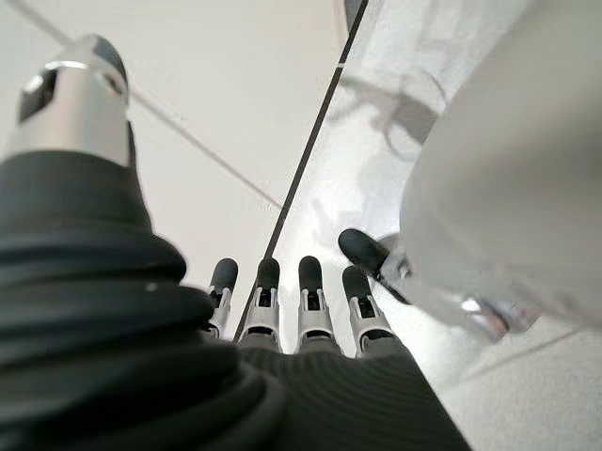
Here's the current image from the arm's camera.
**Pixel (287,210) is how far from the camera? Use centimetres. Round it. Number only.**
67

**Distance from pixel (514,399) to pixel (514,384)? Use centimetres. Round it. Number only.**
2

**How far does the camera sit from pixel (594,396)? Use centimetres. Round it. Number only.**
46

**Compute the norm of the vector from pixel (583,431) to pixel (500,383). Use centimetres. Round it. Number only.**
12

